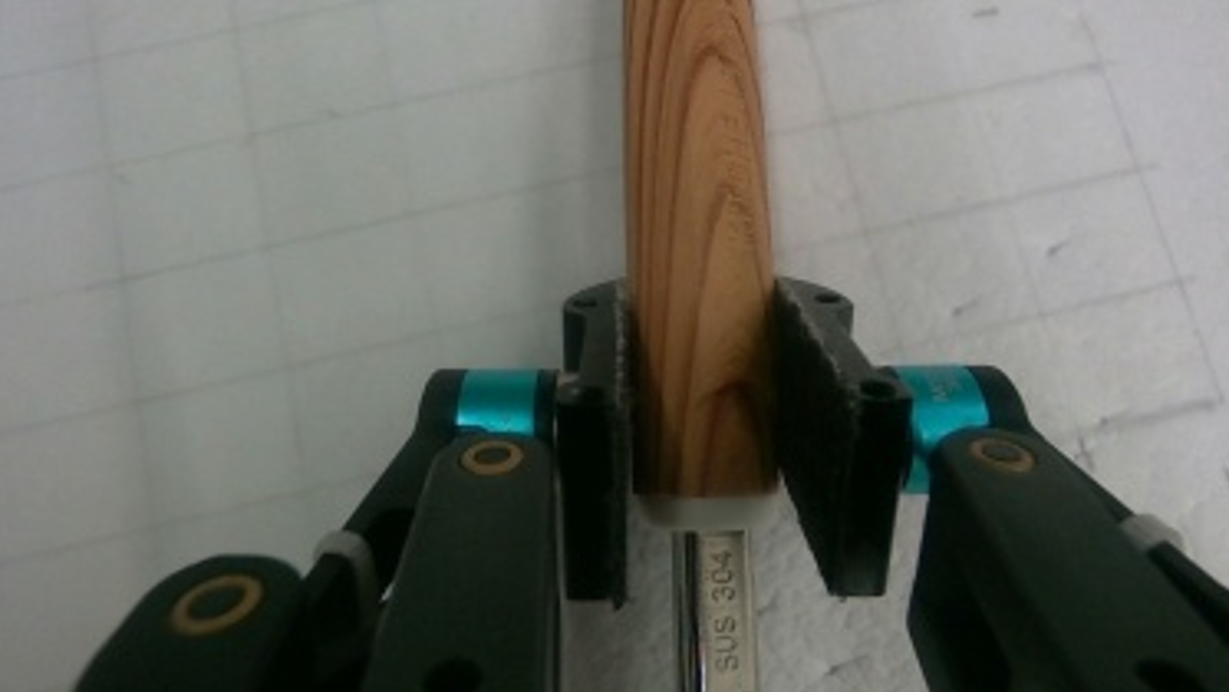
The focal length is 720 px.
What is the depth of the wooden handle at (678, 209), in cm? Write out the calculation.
Actual size ≈ 1.7 cm
Edges: (626, 211), (765, 206)
Size in the image = √((765 - 626)² + (211 - 206)²) = 139 px
Distance = focal length × actual size / size in the image = 720 × 1.7 / 139 = 8.8 cm
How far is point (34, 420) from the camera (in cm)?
11.0
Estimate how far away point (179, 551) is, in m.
0.11
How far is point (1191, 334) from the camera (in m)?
0.11
